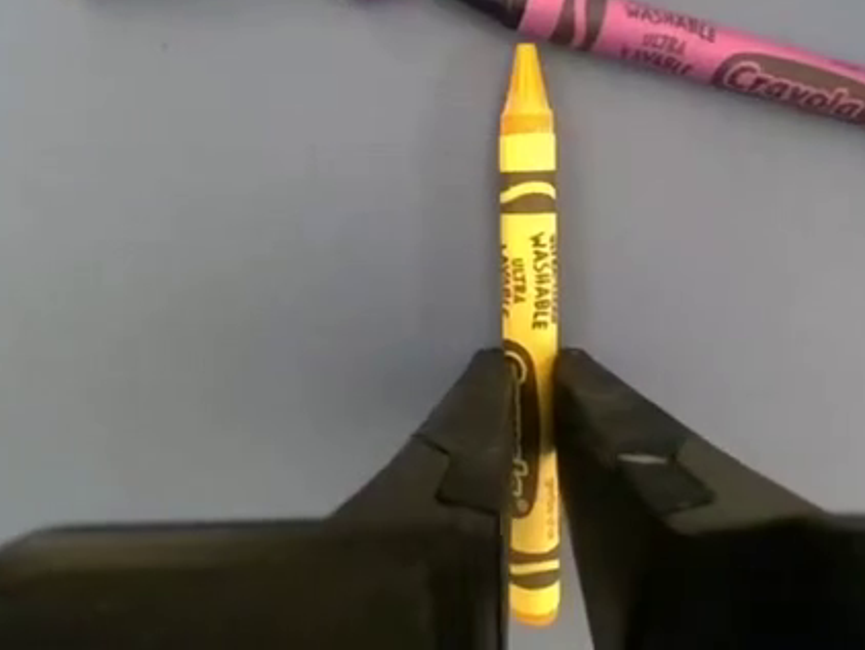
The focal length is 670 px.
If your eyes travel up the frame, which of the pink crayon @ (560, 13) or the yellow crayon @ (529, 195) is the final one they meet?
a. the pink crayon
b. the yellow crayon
a

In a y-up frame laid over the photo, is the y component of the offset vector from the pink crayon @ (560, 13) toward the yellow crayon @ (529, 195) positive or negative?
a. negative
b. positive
a

